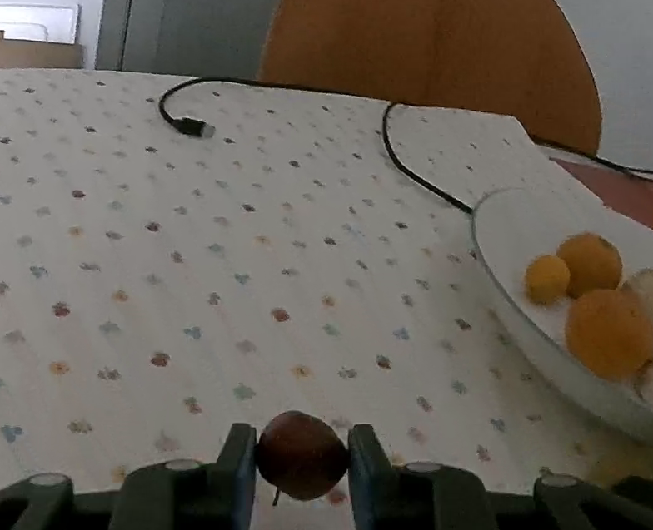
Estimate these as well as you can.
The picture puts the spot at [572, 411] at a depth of 258 mm.
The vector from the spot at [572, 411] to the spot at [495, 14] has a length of 672 mm.
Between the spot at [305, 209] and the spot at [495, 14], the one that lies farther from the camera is the spot at [495, 14].
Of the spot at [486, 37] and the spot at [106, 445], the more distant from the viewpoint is the spot at [486, 37].
